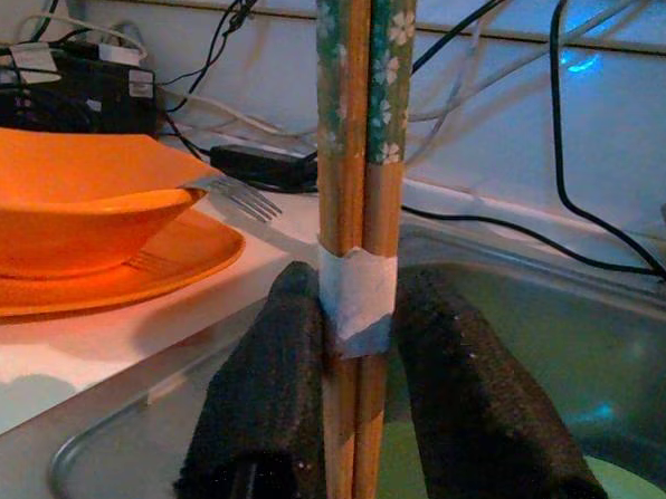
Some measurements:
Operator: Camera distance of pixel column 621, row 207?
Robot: It's roughly 0.426 meters from the lens.
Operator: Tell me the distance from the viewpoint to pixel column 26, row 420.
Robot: Depth: 0.158 meters.
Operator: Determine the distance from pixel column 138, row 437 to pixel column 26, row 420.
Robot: I'd say 0.040 meters.
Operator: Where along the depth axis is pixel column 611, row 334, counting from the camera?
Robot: Roughly 0.377 meters from the viewpoint.
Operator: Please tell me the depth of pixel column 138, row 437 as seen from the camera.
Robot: Somewhere near 0.156 meters.
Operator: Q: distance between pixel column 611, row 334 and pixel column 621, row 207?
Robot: My estimate is 0.129 meters.
